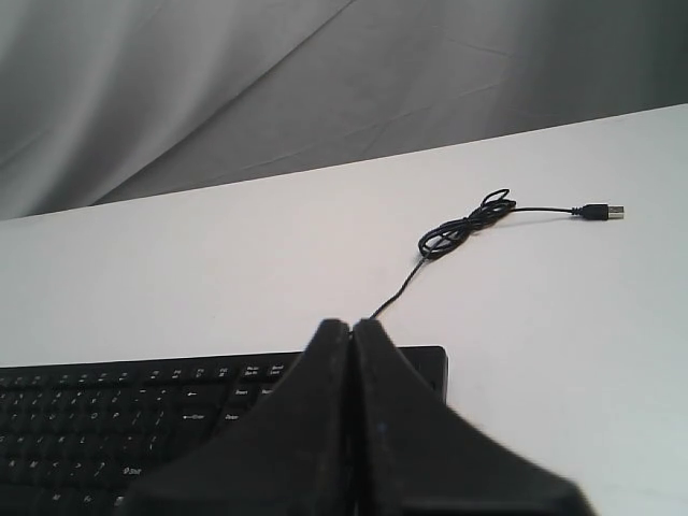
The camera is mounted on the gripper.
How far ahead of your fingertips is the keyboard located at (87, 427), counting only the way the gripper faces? 20.4 cm
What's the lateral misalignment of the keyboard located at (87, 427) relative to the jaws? left 17.7 cm
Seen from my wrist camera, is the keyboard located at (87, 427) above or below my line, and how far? down 18.1 cm
